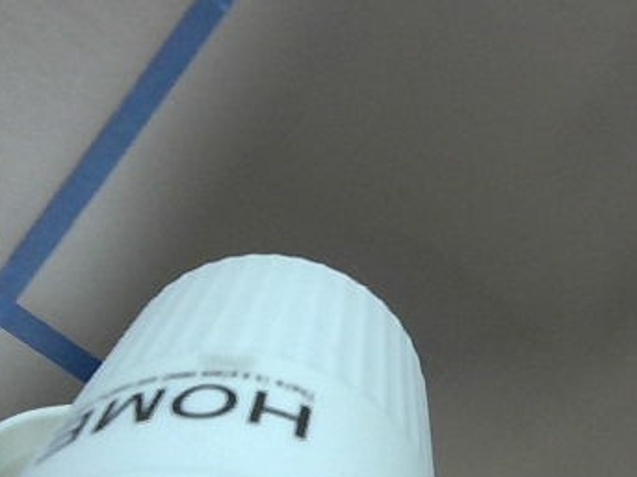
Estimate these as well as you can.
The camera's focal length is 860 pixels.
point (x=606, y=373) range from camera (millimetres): 291
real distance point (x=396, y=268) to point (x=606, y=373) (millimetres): 83
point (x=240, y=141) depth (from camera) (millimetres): 279
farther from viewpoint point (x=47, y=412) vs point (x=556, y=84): point (x=556, y=84)
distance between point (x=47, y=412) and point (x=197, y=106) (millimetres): 115
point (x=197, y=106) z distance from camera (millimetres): 278
